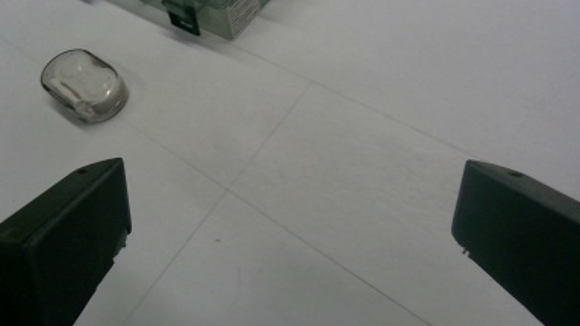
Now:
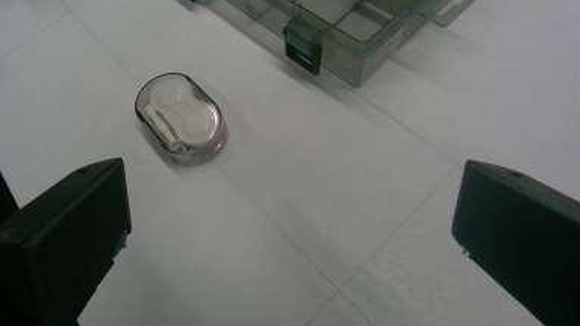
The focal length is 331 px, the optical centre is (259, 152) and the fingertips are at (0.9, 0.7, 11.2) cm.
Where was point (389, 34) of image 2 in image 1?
out of view
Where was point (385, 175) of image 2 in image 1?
[258, 99]
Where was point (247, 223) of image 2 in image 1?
[150, 157]
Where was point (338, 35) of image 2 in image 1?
out of view
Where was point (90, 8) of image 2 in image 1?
out of view
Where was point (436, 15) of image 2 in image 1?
out of view
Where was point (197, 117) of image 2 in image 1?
[97, 80]
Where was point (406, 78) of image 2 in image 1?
[270, 27]
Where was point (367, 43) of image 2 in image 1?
out of view
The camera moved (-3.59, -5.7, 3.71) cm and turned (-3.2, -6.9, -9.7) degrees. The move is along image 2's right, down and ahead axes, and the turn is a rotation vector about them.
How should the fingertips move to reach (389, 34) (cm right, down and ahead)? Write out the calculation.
Same point in image 1: out of view, so can't triangulate
Estimated depth: about 17.6 cm
Right of the camera: about 7.0 cm
Down from the camera: about -6.4 cm
From the fingertips = (right, down, depth) - fingertips = (7.0, -6.4, 17.6) - (0.9, 0.7, 11.2) = (6.1, -7.1, 6.4) cm
Between the fingers? no
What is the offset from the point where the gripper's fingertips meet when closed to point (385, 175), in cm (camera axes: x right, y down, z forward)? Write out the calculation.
Same point in image 1: (258, 99)
Lens distortion: small
With the camera's turn undone = (258, 99) rotated by (3.2, 6.9, 9.7) degrees = (309, 83)
Parallax in y = 83 - 175 = -92 px
Pixels from centre = 83 - 152 = -69 px
Depth = (focal length * move down - pixels from centre * move ahead) / parallax = (331 * (-5.7) - (-69) * 3.71) / (-92) = (-1886.7 - (-255.99)) / (-92) = -1630.71 / (-92) = 17.7 cm
Right of the camera = (x - centre x) * depth / focal length = (385 - 259) * 17.7 / 331 = 6.7 cm
Down from the camera = (y - centre y) * depth / focal length = (175 - 152) * 17.7 / 331 = 1.2 cm
From the fingertips = (right, down, depth) - fingertips = (6.7, 1.2, 17.7) - (0.9, 0.7, 11.2) = (5.8, 0.5, 6.5) cm
Between the fingers? no
